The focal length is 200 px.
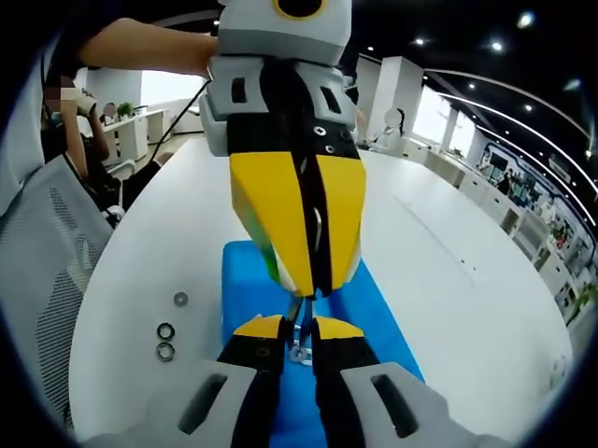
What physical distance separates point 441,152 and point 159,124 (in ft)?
17.195

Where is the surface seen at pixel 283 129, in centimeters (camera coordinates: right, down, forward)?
(-0.7, -4.2, 7.5)

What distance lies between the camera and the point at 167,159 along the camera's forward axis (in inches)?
27.99

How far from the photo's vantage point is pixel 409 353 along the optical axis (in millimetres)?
101

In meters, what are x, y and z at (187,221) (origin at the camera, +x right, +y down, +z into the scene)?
(-0.166, -0.010, 0.256)

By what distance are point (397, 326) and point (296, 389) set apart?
0.091 m

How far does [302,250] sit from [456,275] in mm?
327

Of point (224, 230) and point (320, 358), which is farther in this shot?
point (224, 230)

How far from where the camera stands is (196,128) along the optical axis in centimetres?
363.2

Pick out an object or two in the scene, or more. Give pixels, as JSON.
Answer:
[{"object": "thin metal tweezers", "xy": [299, 322]}]

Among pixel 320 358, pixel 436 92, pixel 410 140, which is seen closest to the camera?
pixel 320 358

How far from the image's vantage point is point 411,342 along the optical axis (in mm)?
160

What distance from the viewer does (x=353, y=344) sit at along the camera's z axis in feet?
0.240

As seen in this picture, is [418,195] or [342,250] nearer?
[342,250]

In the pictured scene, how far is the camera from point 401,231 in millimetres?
325

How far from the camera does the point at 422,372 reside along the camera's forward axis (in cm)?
12.9

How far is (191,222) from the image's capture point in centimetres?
25.6

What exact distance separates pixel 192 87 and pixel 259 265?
15.851 feet
